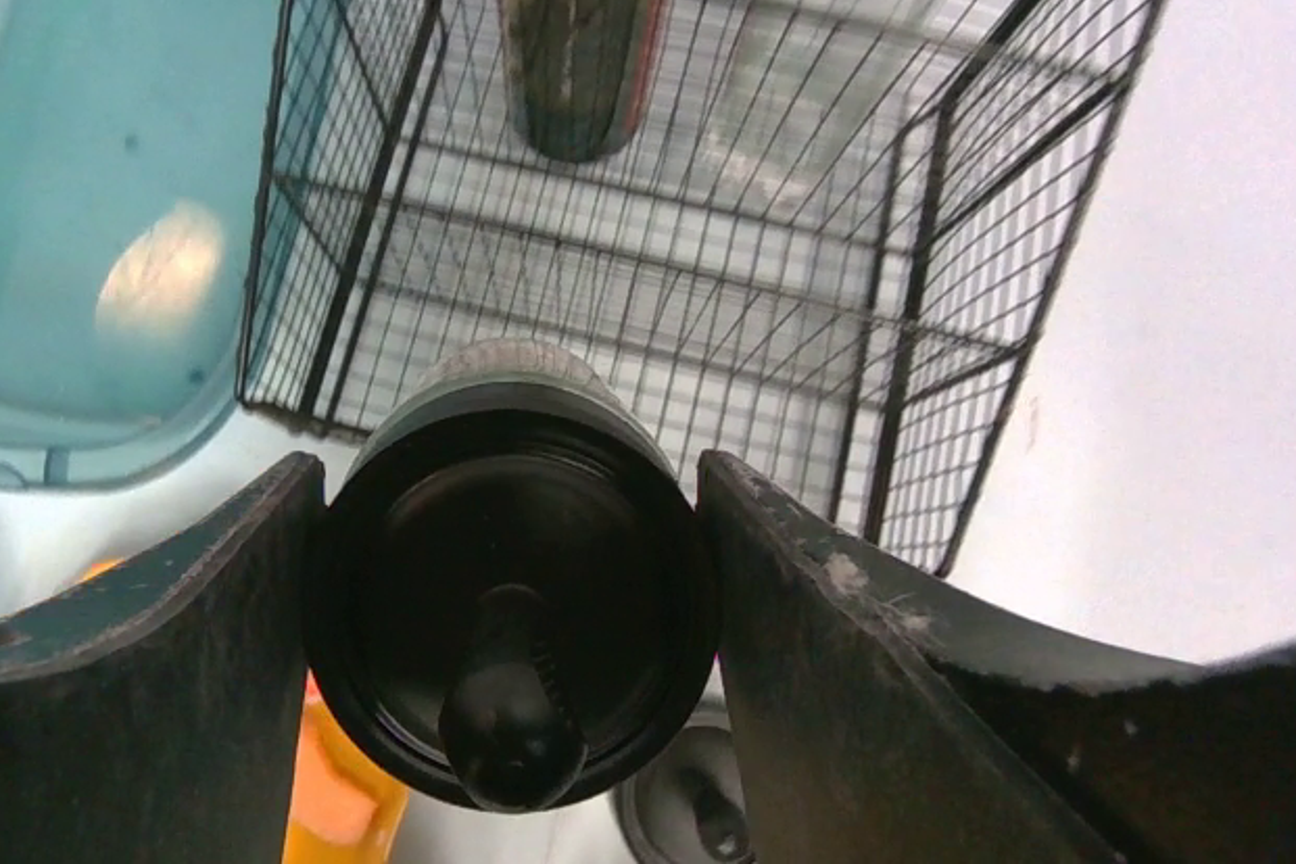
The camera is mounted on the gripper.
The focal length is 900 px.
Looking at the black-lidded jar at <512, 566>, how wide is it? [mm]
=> 59 mm
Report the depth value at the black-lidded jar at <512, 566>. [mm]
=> 122 mm
